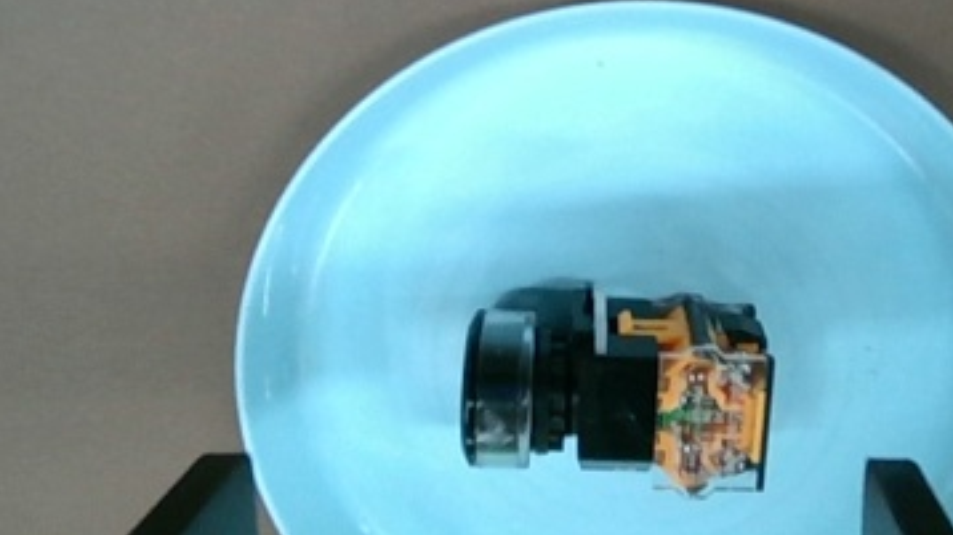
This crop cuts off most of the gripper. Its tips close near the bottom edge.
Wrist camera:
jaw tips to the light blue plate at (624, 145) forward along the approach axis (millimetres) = 72
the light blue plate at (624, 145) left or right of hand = right
